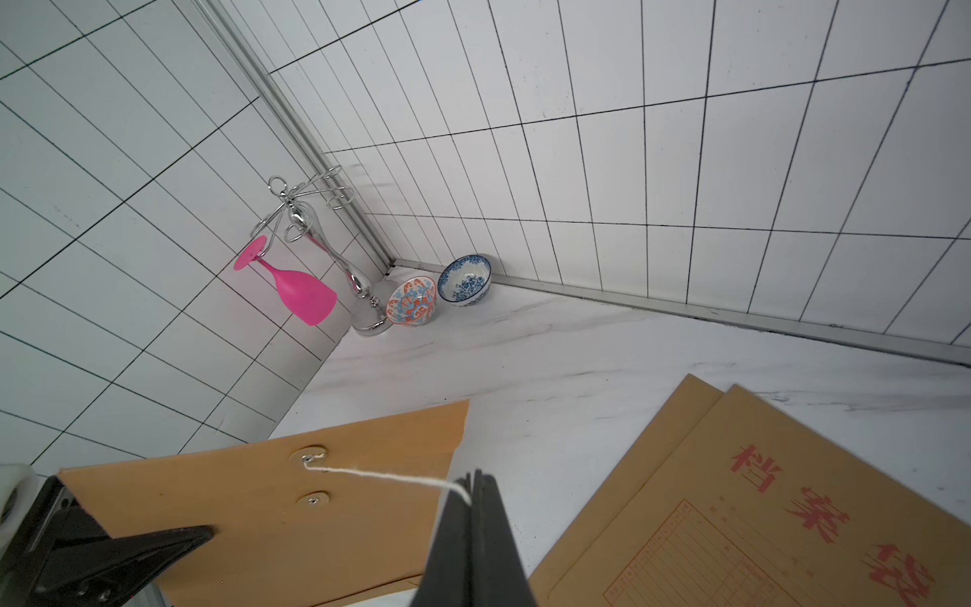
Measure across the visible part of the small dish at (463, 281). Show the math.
Actual span ≈ 11.2 cm
Edge pixels: (438, 280), (490, 280)
Span in the image = 490 - 438 = 52 px
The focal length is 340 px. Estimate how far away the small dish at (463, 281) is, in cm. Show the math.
Depth = focal length × actual span / span in the image = 340 × 11.2 / 52 = 73.2 cm
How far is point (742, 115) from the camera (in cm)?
31.7
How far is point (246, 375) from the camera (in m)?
0.740
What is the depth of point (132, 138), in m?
0.548
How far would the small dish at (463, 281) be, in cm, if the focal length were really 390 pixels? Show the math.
Depth = focal length × actual span / span in the image = 390 × 11.2 / 52 = 84.0 cm
